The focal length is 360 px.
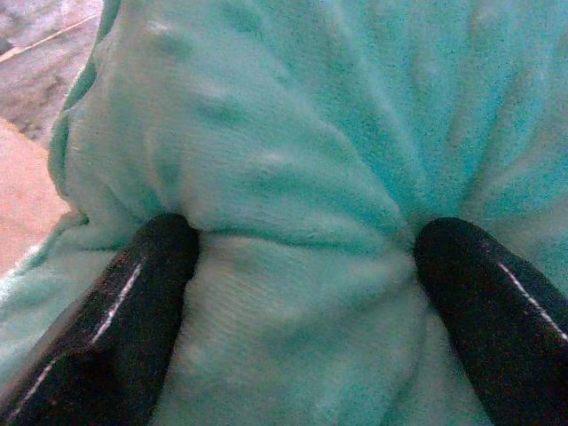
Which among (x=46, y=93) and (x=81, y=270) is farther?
(x=46, y=93)

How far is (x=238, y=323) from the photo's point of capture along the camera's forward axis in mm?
68

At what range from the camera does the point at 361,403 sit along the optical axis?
72mm

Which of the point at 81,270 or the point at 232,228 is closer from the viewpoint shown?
the point at 232,228

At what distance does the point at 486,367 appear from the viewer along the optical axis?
0.071 metres

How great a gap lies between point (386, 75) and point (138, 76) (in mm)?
58

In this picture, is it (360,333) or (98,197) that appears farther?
(98,197)

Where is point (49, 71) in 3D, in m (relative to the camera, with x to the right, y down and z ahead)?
(-0.396, -0.238, 0.596)

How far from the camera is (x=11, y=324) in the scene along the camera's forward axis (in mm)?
92

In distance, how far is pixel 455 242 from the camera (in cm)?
8.3

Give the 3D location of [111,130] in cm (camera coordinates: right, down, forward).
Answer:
(-4.3, -2.0, 8.7)

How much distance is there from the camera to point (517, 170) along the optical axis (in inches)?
3.59

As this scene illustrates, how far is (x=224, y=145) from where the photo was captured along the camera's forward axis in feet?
0.238

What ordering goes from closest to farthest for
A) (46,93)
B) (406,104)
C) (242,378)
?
(242,378) → (406,104) → (46,93)

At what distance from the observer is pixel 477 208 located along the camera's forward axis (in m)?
0.096

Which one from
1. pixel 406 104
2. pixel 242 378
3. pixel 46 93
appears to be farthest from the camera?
pixel 46 93

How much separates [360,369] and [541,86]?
82 mm

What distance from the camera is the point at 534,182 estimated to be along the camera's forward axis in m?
0.090

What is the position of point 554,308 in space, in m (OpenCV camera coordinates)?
(0.045, 0.016, 0.060)

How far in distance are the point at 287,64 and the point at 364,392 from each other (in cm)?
7.2

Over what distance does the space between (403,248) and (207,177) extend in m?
0.053

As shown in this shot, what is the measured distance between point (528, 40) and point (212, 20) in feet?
0.254
